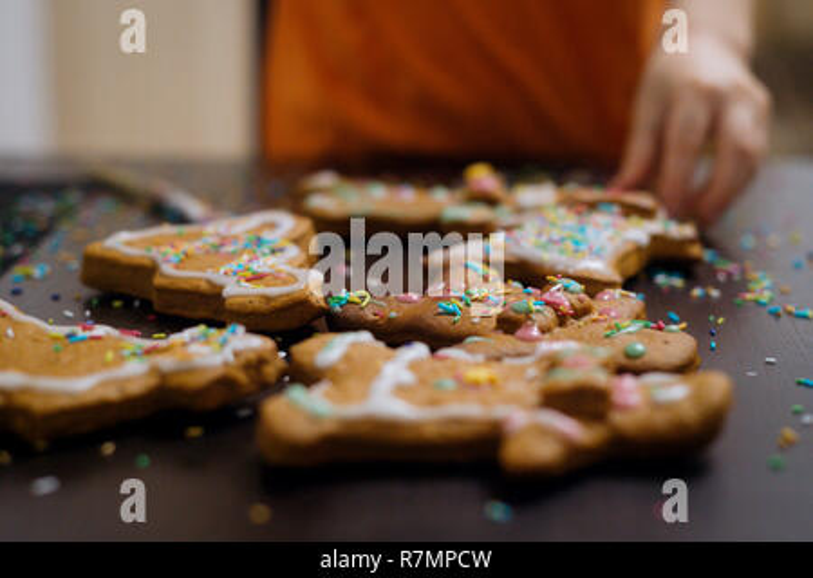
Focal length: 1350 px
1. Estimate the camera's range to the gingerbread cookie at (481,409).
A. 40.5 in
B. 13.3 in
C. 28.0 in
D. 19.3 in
B
